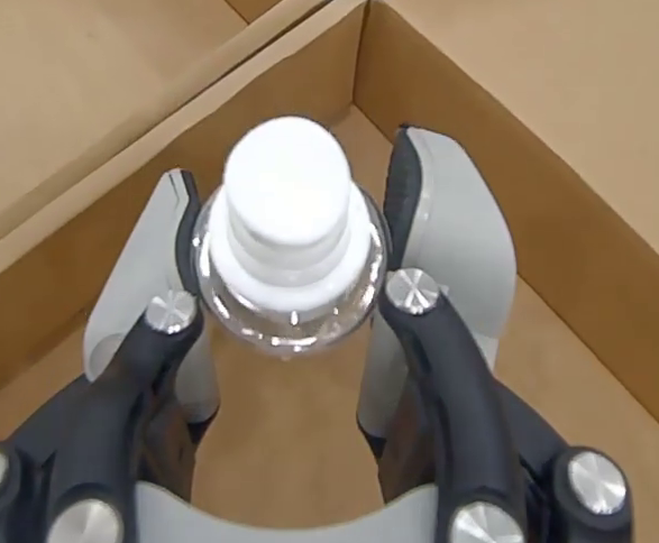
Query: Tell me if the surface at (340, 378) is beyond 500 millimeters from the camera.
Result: no
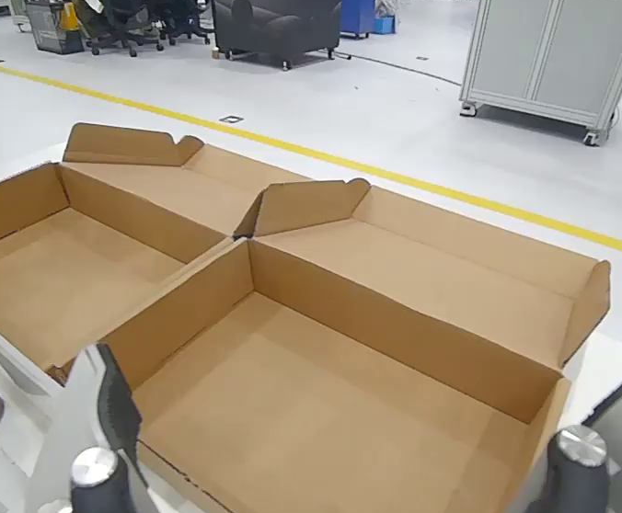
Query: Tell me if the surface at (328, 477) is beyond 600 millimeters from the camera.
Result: no
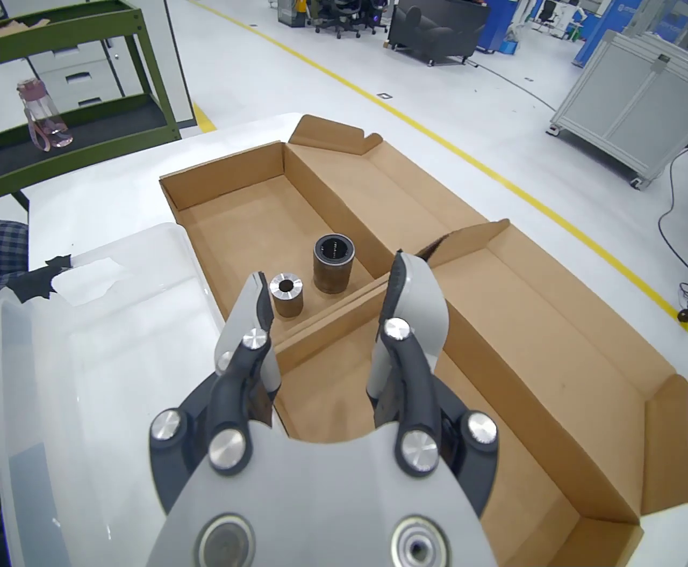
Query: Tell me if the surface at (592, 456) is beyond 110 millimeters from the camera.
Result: yes
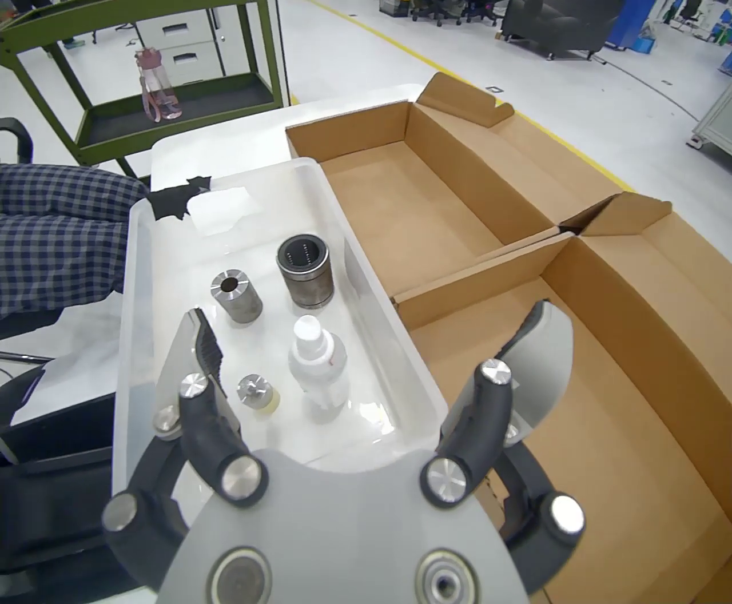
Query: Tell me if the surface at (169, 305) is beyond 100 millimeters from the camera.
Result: yes
